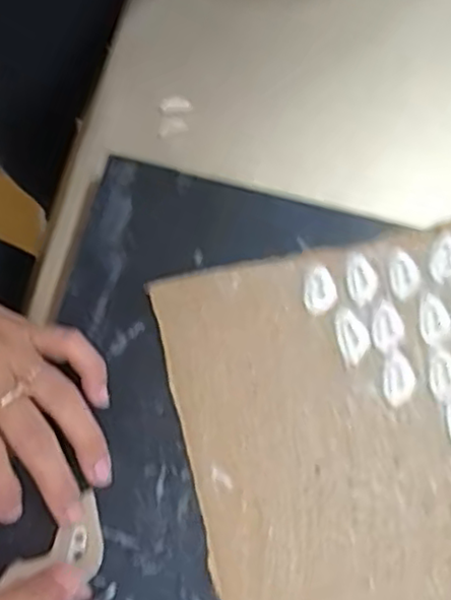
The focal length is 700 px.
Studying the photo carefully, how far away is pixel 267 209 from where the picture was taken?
0.392 metres

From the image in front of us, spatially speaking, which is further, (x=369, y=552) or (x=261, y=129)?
(x=261, y=129)

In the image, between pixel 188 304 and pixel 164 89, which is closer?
pixel 188 304

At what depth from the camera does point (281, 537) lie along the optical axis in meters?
0.339

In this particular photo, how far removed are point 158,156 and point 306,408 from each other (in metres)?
0.169

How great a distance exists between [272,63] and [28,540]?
315 millimetres

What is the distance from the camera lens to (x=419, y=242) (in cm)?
38.8

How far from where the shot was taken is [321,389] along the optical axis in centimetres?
36.1

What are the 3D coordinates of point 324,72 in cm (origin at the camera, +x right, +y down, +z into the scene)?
(6.2, -14.4, 44.6)

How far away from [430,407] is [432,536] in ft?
0.202

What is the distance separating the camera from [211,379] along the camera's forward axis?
1.179ft

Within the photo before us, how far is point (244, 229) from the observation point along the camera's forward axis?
386mm

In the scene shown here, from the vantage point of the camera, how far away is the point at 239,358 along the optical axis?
1.191 ft

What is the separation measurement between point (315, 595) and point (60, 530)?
12.2 cm

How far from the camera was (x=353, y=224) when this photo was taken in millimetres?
393

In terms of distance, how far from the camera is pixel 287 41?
1.497ft

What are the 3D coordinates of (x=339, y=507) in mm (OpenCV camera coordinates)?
(54, 99, 345)

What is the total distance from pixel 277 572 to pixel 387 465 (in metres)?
0.074

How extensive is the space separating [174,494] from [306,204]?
172 millimetres

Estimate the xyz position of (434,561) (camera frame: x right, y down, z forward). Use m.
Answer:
(0.097, 0.123, 0.341)

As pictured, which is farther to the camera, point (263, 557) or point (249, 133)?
point (249, 133)
